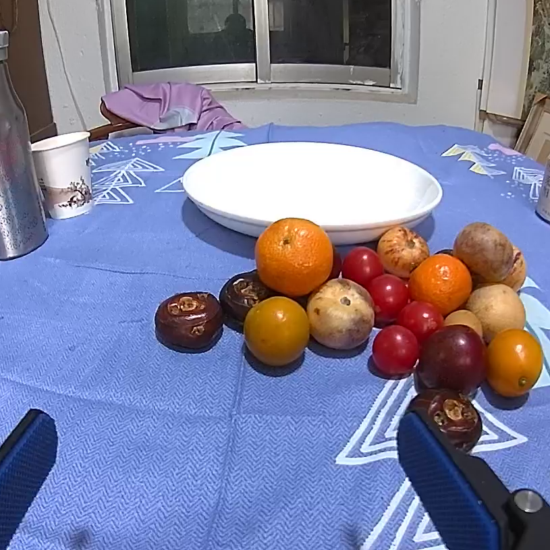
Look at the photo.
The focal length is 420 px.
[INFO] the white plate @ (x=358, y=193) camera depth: 42.0 centimeters
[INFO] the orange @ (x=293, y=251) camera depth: 23.1 centimeters
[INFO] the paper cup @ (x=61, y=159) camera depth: 38.5 centimeters
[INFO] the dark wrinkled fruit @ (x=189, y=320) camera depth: 24.2 centimeters
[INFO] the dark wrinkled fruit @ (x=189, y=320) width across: 4.0 centimeters
